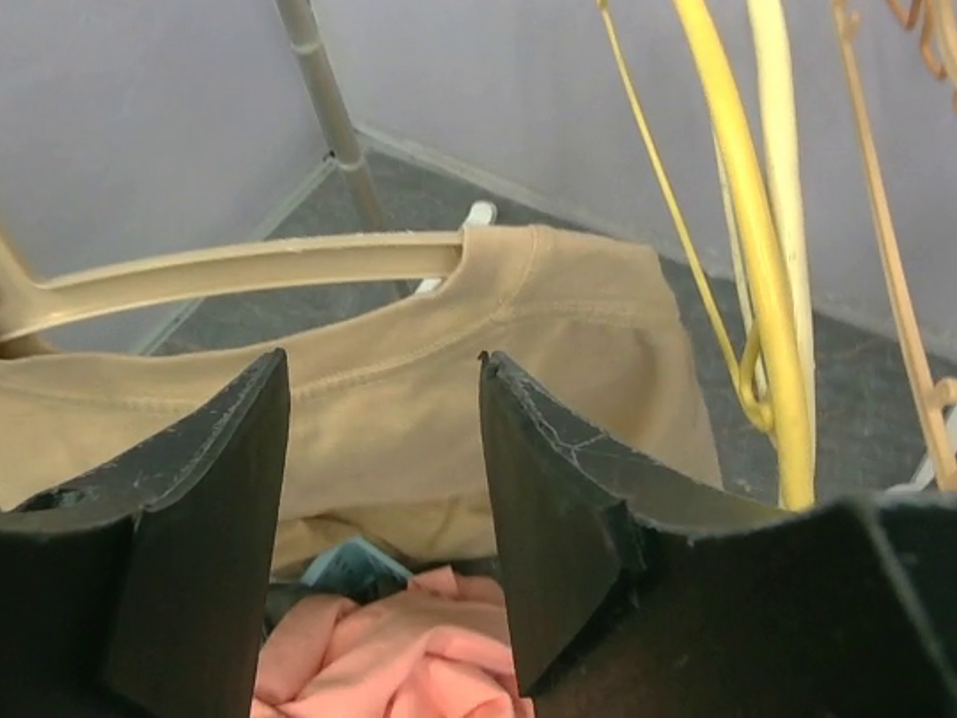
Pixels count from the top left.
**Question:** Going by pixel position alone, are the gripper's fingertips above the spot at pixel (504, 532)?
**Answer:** Yes.

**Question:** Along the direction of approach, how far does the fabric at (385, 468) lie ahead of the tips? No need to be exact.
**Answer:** Around 0.04 m.

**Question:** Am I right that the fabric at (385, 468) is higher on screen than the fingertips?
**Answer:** No.

